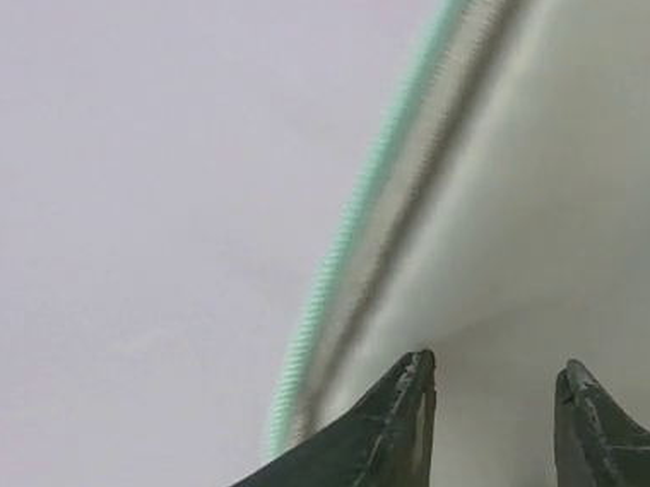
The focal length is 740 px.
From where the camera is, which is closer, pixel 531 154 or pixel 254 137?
pixel 531 154

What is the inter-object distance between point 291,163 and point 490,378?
0.770ft

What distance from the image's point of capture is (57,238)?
0.328 meters

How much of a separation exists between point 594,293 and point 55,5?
0.270 m

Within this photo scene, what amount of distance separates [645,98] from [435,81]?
0.139 ft

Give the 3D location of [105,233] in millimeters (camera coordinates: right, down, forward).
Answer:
(-89, -4, 336)

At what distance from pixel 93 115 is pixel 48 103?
1.7 centimetres

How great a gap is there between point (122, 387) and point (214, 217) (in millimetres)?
84

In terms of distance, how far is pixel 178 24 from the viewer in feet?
1.184

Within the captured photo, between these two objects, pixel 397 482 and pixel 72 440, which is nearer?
pixel 397 482

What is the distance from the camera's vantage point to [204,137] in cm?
35.9

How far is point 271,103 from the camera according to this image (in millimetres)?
375

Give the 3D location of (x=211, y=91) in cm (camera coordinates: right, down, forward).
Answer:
(-4.9, -7.0, 36.3)

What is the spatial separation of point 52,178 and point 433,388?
0.765 ft

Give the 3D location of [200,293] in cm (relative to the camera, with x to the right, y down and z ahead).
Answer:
(-5.3, 2.3, 34.9)

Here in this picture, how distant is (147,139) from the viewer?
348mm

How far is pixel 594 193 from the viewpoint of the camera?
139 mm

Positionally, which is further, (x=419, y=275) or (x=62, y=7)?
(x=62, y=7)

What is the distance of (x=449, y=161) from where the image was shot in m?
0.128

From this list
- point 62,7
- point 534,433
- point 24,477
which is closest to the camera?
point 534,433

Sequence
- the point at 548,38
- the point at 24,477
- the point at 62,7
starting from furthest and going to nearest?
the point at 62,7
the point at 24,477
the point at 548,38

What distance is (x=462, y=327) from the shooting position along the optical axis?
14.7 cm

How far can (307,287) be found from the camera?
1.217ft
